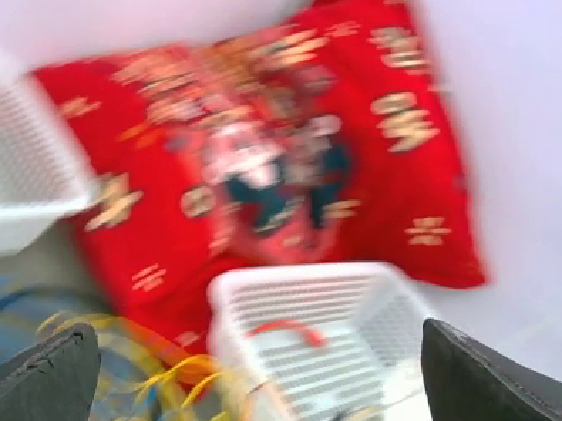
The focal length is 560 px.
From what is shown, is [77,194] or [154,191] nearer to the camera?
[77,194]

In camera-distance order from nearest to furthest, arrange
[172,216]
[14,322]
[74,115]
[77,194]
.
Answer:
[14,322], [77,194], [172,216], [74,115]

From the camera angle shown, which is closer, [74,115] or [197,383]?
[197,383]

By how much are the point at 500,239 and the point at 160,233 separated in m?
0.475

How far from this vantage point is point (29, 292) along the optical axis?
547 millimetres

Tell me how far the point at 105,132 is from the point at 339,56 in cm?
32.9

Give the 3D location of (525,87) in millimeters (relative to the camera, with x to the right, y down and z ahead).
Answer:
(320, -160, 761)

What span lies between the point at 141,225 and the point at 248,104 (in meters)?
0.252

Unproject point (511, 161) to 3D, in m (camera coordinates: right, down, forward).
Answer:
(0.311, -0.065, 0.774)

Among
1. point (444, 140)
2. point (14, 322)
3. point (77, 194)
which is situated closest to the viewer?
point (14, 322)

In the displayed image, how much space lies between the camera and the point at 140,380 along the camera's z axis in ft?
1.774

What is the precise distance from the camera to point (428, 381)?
0.458ft

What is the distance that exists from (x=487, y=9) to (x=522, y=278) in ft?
1.201

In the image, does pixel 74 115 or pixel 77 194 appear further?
pixel 74 115

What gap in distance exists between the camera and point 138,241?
582mm

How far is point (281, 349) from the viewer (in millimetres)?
686

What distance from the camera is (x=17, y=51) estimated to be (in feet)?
2.204

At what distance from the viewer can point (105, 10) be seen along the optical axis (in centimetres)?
71.3

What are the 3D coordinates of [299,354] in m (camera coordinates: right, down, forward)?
(0.023, 0.184, 0.697)

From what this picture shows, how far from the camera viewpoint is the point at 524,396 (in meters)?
0.092

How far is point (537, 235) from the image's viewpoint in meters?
0.757

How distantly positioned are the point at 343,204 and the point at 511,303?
27.1 cm

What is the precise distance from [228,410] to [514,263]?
0.450m
